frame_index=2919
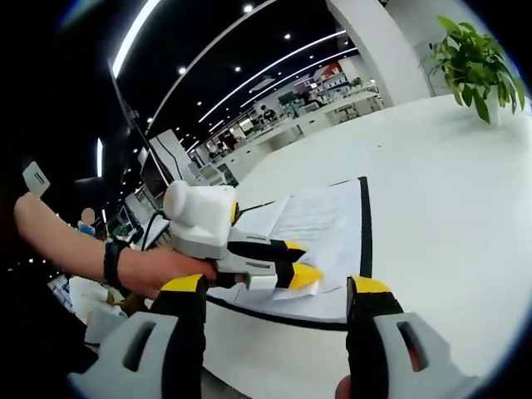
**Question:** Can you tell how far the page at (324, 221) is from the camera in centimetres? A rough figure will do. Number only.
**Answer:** 30

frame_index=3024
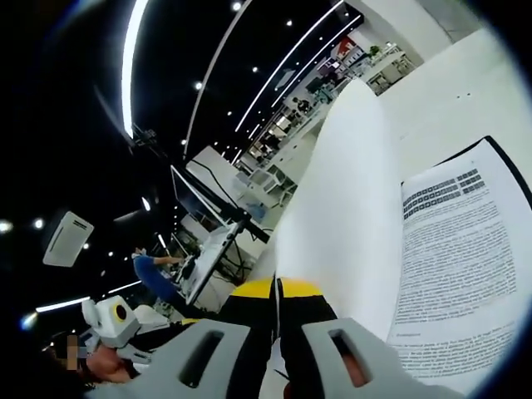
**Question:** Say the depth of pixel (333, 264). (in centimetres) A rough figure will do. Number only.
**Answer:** 25

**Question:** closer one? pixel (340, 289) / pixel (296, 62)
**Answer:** pixel (340, 289)

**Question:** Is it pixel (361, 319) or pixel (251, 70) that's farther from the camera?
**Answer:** pixel (251, 70)

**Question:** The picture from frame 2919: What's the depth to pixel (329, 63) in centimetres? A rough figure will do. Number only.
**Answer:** 459

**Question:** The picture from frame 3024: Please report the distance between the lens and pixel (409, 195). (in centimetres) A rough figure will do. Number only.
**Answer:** 20

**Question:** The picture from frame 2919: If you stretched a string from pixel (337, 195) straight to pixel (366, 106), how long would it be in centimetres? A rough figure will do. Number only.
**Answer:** 488

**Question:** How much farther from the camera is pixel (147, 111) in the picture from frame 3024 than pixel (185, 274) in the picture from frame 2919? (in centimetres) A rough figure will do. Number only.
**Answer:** 196

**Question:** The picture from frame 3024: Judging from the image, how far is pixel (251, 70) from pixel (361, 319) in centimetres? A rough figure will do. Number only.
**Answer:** 465

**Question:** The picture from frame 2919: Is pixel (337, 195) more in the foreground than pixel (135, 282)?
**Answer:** Nope.

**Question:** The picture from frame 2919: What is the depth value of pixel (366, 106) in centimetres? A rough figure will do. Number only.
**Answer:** 372

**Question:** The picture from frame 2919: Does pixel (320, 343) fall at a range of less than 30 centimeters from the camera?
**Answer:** Yep.

